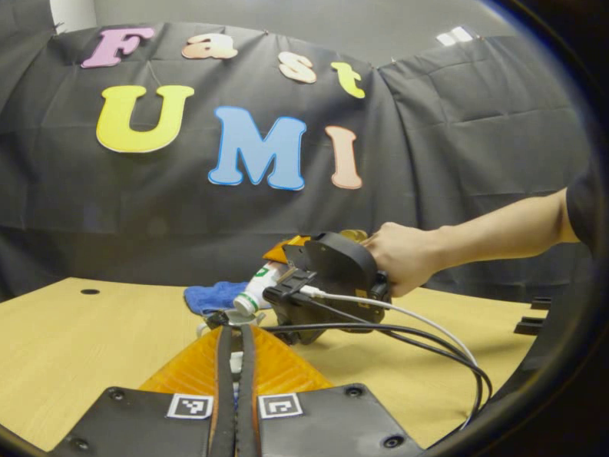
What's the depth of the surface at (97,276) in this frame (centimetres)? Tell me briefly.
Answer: Depth: 60.3 cm.
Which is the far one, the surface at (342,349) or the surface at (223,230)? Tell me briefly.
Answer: The surface at (223,230), I'd say.
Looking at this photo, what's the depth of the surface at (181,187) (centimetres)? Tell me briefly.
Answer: Looks like 72.9 cm.
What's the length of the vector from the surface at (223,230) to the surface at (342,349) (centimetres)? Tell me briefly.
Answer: Straight line: 58.6 cm.
